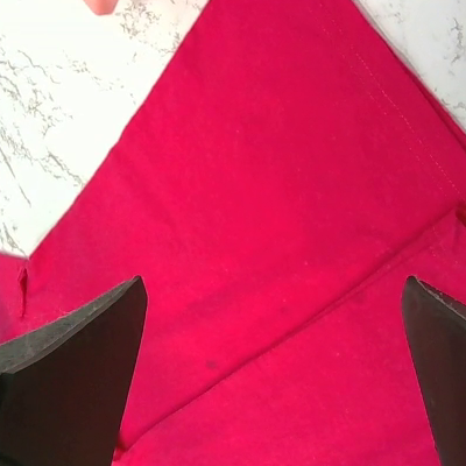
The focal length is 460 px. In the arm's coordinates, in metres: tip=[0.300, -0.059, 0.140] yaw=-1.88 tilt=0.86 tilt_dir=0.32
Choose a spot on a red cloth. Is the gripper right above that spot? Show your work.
Red cloth: at (287, 177)
Going straight down, the gripper lands at: (404, 225)
Gap right in the picture ≈ -0.077 m
Gap up in the picture ≈ 0.023 m
Picture right, in the arm's axes = (cos(yaw), sin(yaw)) = (cos(-1.88), sin(-1.88)) = (-0.304, -0.953)
Picture up, in the arm's axes = (-sin(yaw), cos(yaw)) = (0.953, -0.304)
Move = gap right × picture right + gap up × picture up = -0.077 × (-0.304, -0.953) + 0.023 × (0.953, -0.304) = (0.045, 0.066) m
Goal = tip + move = (0.300, -0.059) + (0.045, 0.066) = (0.345, 0.007) m
Distance to move = √(0.045² + 0.066²) = 0.080 m
Lined up (within 0.02 m)? 0.080 ≥ 0.02, so no
